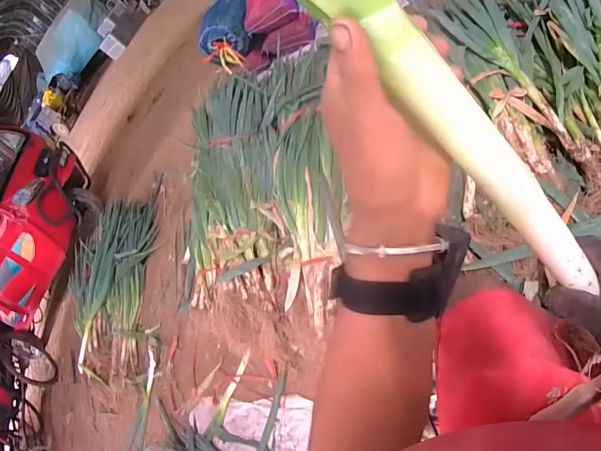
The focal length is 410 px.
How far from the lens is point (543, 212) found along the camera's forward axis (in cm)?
23.4

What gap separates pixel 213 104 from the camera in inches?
60.92

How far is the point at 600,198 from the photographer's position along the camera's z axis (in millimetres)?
699

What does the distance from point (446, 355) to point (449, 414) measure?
2.79 inches

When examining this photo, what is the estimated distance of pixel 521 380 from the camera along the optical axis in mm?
371

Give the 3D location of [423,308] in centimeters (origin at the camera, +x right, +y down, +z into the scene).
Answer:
(7.6, 5.3, 24.9)

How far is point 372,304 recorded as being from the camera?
246mm

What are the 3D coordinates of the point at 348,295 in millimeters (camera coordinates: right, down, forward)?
(29, 42, 250)

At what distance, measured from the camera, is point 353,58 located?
0.192m

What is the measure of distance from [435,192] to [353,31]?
0.108 m

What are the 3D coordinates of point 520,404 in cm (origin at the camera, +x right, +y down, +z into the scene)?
(22.3, 20.1, 37.0)

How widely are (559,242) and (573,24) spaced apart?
0.903m

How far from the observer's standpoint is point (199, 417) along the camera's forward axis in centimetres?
139.5

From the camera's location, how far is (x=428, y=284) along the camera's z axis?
24.5cm

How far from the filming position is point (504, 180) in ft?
0.739

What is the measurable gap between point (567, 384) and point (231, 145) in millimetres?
1271
